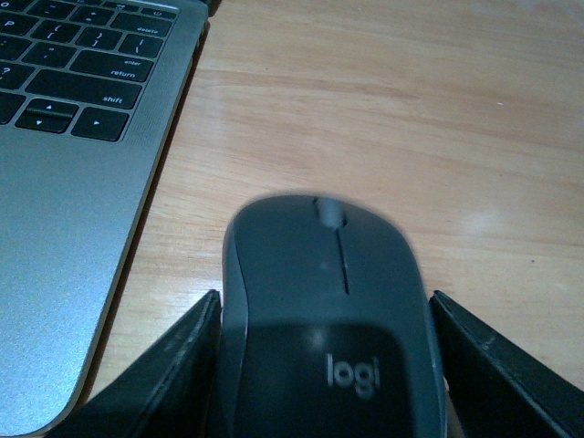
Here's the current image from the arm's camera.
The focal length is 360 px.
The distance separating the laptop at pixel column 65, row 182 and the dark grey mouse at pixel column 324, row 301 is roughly 93 millimetres.
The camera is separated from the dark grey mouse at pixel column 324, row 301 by 85 millimetres.
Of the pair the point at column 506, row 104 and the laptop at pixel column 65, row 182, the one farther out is the point at column 506, row 104.
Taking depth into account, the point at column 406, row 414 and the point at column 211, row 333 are 48 millimetres apart.
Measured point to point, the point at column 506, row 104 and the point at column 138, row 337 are 228 millimetres apart.
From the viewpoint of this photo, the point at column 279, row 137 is 165 millimetres away.
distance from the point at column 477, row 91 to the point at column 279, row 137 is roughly 134 millimetres
